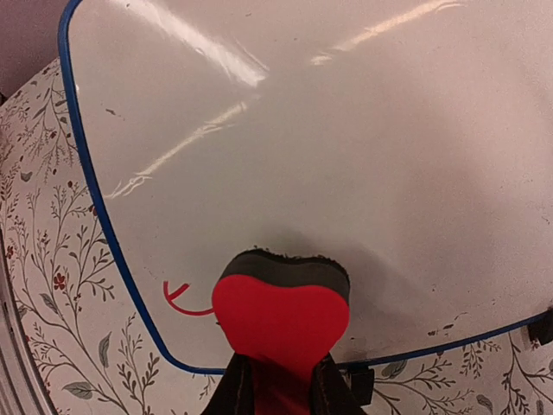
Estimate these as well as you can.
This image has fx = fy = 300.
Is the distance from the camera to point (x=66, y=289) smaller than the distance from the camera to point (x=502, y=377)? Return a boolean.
false
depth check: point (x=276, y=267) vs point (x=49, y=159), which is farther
point (x=49, y=159)
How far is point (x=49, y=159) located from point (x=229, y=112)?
28.7 cm
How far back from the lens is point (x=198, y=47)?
9.1 cm
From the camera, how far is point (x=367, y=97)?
9.7 cm
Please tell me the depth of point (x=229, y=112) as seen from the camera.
10.0 cm
